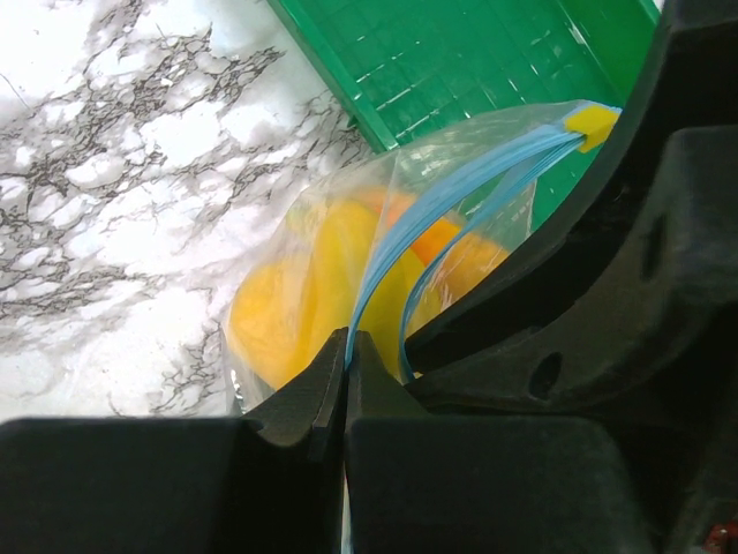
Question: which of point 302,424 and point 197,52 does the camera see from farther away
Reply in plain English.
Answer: Of point 302,424 and point 197,52, the one farther from the camera is point 197,52.

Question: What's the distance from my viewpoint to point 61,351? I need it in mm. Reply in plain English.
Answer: In this image, the depth of point 61,351 is roughly 319mm.

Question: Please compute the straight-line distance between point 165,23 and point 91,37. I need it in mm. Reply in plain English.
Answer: Straight-line distance, point 165,23 to point 91,37: 53mm.

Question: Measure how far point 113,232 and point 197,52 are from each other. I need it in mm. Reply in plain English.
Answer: The estimated distance from point 197,52 to point 113,232 is 151mm.

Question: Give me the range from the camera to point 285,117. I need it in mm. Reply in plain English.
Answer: Measured from the camera, point 285,117 is 353mm away.

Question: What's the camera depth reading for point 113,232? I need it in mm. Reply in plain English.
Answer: Point 113,232 appears at a camera distance of 327mm.

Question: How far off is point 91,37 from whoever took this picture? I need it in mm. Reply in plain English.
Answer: The range from the camera to point 91,37 is 329mm.

